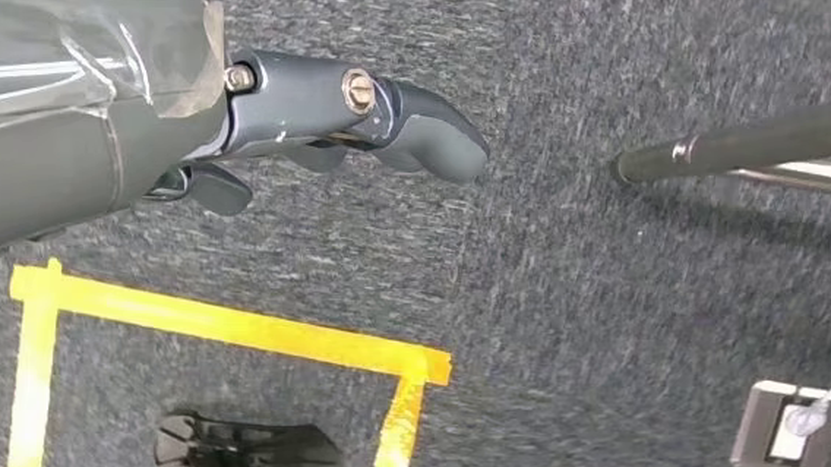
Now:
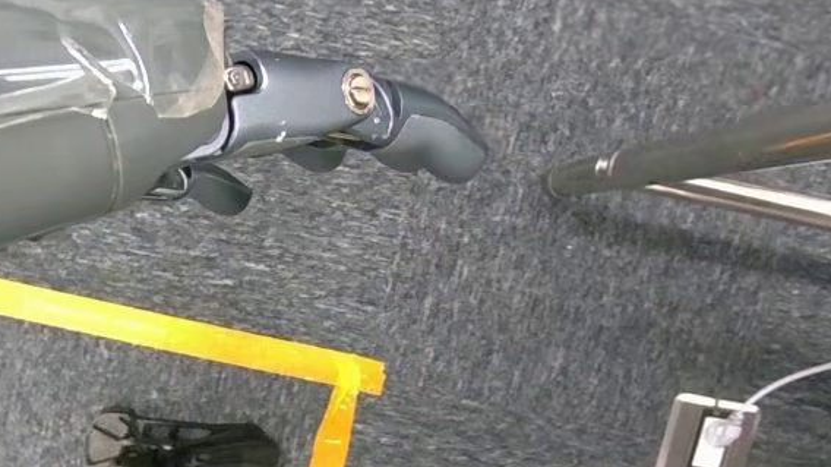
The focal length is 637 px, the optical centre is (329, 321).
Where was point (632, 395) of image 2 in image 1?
[707, 384]
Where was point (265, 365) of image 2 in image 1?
[332, 357]
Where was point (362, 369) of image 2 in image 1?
[427, 359]
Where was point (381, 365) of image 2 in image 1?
[447, 355]
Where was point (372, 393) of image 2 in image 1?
[438, 383]
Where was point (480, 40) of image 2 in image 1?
[546, 24]
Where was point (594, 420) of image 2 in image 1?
[667, 409]
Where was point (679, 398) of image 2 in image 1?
[757, 386]
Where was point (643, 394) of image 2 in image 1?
[717, 382]
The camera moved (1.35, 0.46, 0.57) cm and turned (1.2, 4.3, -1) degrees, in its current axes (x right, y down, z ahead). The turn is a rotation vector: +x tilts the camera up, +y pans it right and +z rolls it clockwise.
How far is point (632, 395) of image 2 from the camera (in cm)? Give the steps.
In image 1: (707, 384)
Lens distortion: small
With the camera's turn undone = (707, 384) rotated by (-1.2, -4.3, 1) degrees = (645, 401)
Shift in x = 645 - 632 = 13 px
Pixels from centre = 645 - 329 = 316 px
Depth = (focal length × move right - pixels from centre × move ahead) / shift = (637 × 1.35 - 316 × 0.57) / 13 = (859.95 - 180.12) / 13 = 679.83 / 13 = 52.3 cm
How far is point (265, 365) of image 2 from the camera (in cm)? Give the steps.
In image 1: (332, 357)
Lens distortion: small
With the camera's turn undone = (332, 357) rotated by (-1.2, -4.3, 1) degrees = (283, 370)
Shift in x = 283 - 265 = 18 px
Pixels from centre = 283 - 329 = -46 px
Depth = (focal length × move right - pixels from centre × move ahead) / shift = (637 × 1.35 - (-46) × 0.57) / 18 = (859.95 - (-26.22)) / 18 = 886.17 / 18 = 49.2 cm
